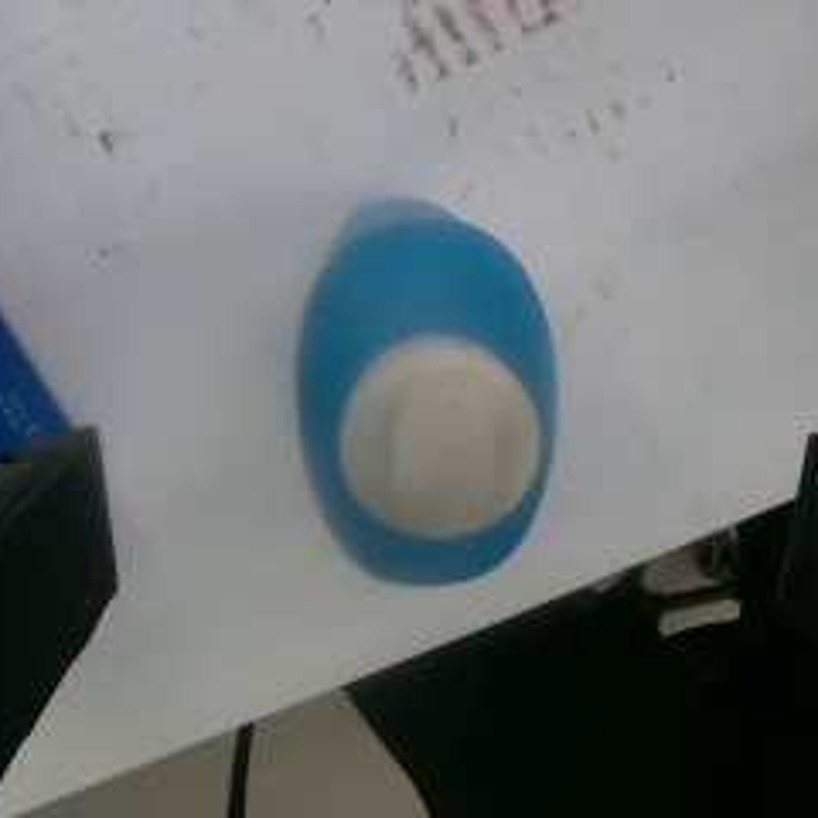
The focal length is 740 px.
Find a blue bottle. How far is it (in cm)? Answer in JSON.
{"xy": [424, 359], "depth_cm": 11.6}
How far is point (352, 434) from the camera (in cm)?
11.8
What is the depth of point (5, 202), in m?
0.277
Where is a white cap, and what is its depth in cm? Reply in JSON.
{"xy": [437, 420], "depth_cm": 11.2}
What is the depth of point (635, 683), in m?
0.485
